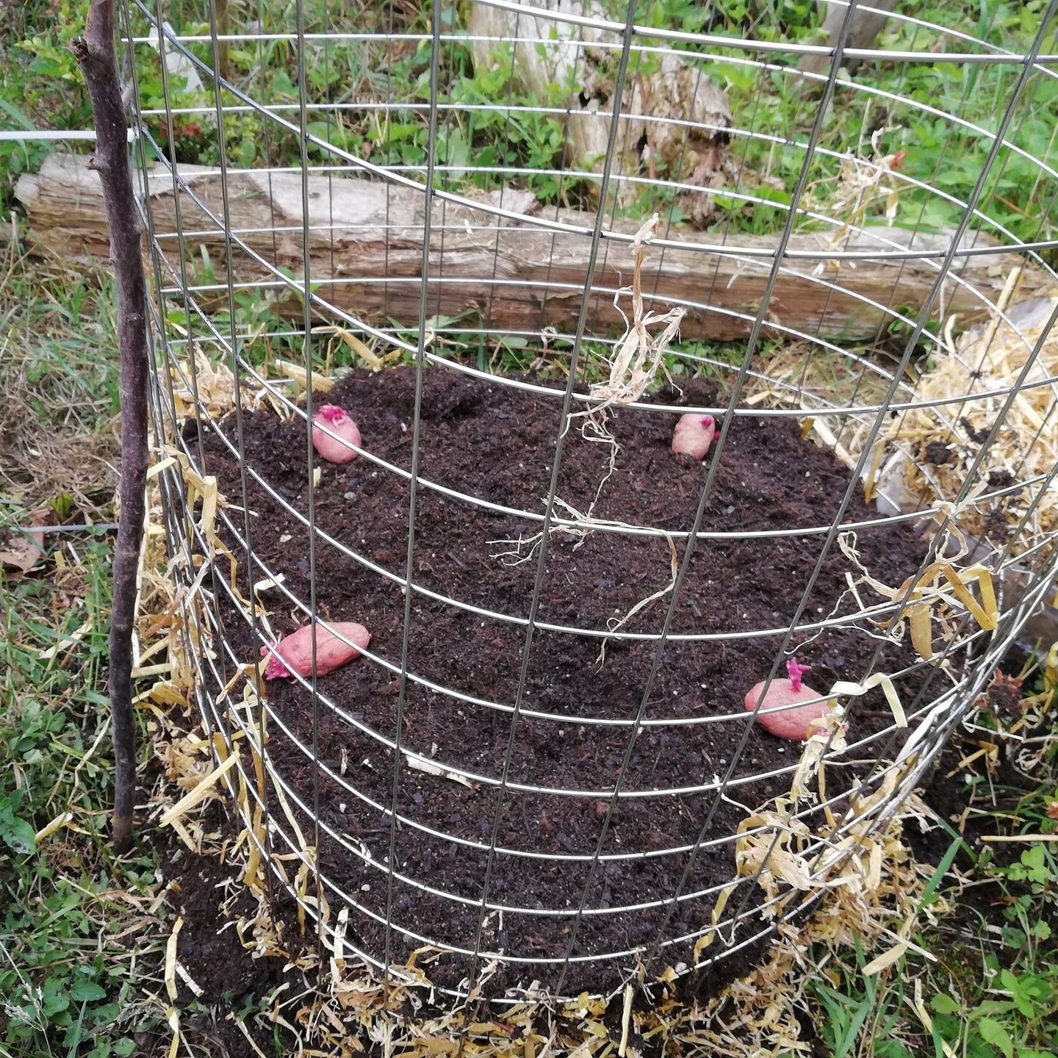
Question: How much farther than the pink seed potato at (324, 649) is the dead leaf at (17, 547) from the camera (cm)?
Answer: 22.0

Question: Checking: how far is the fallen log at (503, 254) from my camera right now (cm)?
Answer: 145.5

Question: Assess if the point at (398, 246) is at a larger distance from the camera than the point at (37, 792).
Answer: Yes.

